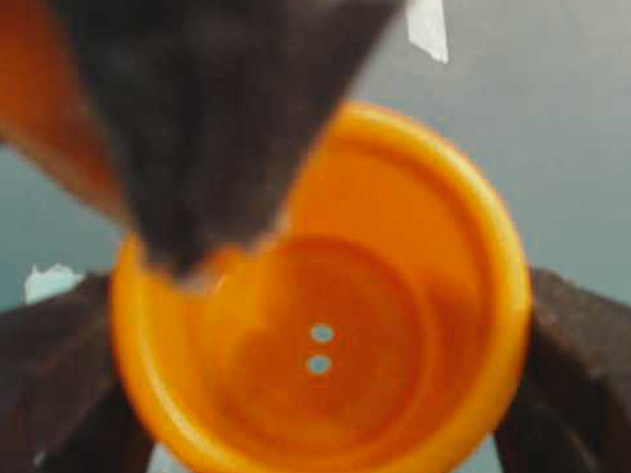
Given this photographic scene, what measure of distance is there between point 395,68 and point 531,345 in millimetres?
147

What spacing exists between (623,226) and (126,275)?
0.543 feet

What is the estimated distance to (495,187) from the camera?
0.764ft

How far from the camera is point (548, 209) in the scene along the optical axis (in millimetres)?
231

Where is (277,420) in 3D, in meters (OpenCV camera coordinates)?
(-0.006, 0.031, 0.141)

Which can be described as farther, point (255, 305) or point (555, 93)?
point (555, 93)

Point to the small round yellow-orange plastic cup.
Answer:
[323,320]

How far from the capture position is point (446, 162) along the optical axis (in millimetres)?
115

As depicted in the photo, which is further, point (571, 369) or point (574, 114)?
point (574, 114)

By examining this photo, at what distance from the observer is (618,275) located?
22.7 centimetres

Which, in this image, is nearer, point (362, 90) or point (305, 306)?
point (305, 306)

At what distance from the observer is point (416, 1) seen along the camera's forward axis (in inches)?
9.69

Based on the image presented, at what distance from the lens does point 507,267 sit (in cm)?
11.0

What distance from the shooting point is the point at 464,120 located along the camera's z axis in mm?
237

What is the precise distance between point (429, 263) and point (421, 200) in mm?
12

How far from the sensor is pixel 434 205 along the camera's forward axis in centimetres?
12.1

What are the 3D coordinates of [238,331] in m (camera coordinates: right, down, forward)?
(-0.013, 0.017, 0.145)

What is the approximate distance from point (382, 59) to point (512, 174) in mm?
50
